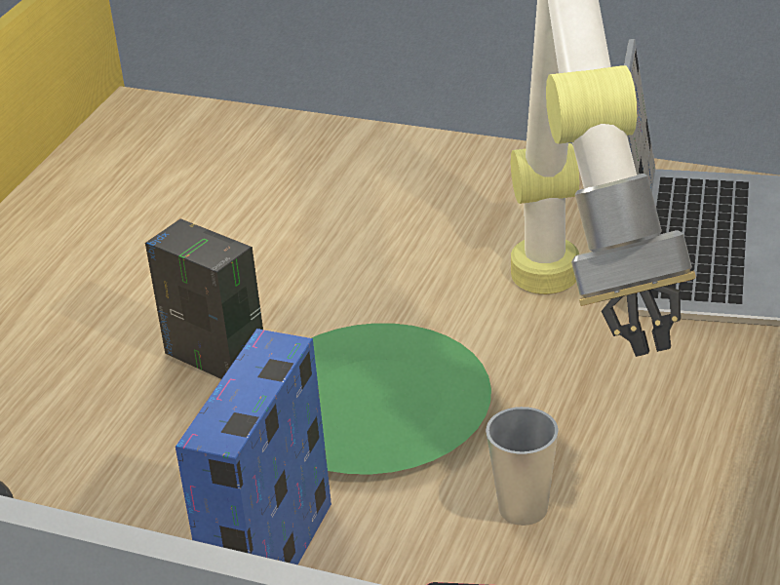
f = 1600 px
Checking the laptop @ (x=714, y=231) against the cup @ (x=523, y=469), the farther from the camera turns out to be the laptop.
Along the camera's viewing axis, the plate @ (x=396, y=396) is 6ft out.
